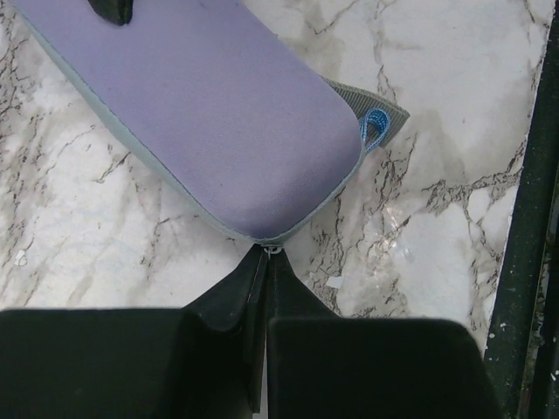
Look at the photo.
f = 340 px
Depth comparison between the surface at (46, 113) and the surface at (172, 43): which is farther? The surface at (46, 113).
Depth comparison between the surface at (323, 398) and the surface at (182, 262): which is farther? The surface at (182, 262).
Depth comparison between the surface at (239, 399) and the surface at (42, 170): which is farther? The surface at (42, 170).
What distance separates the surface at (22, 286) from the camera? A rough figure will do. 6 inches.
